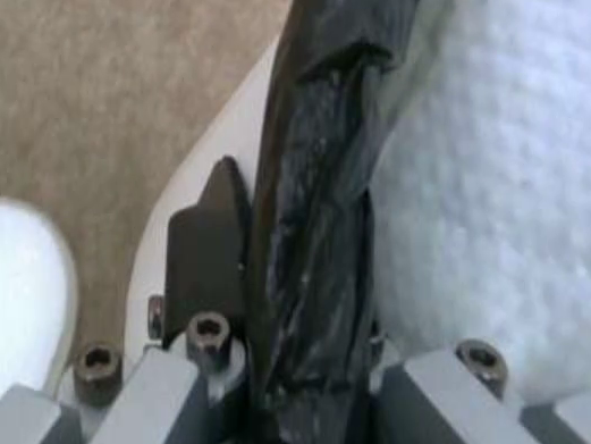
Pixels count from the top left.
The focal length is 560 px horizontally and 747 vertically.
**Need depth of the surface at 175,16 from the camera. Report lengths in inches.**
Approx. 18.1 inches.

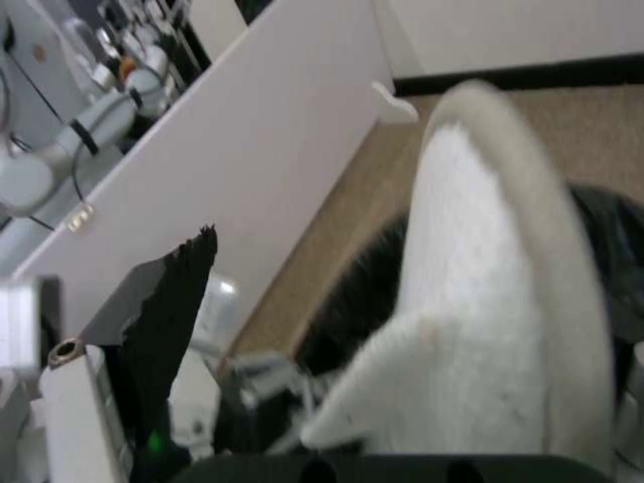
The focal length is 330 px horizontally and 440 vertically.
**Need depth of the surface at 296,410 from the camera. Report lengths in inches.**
Approx. 8.4 inches.

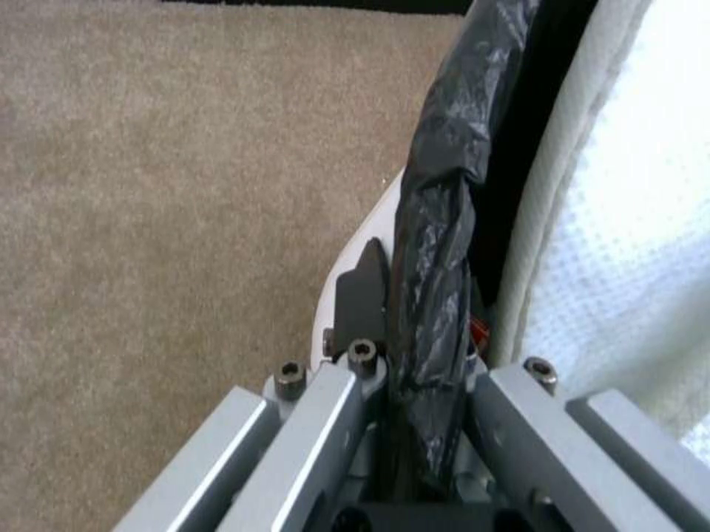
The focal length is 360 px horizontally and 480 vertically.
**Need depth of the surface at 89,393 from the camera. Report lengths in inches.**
Approx. 13.8 inches.

